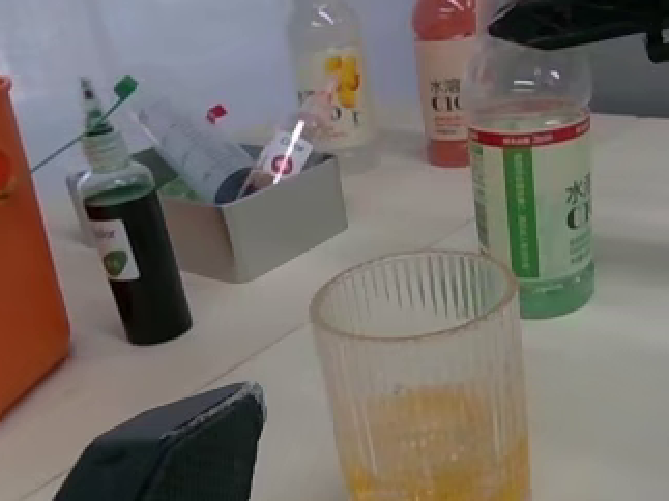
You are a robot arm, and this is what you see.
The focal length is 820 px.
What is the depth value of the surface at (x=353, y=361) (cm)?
25 cm

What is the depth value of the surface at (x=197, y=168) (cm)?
60 cm

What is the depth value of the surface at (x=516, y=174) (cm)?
40 cm

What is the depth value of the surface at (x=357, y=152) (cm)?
69 cm

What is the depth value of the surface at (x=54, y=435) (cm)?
41 cm

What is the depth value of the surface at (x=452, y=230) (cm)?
56 cm

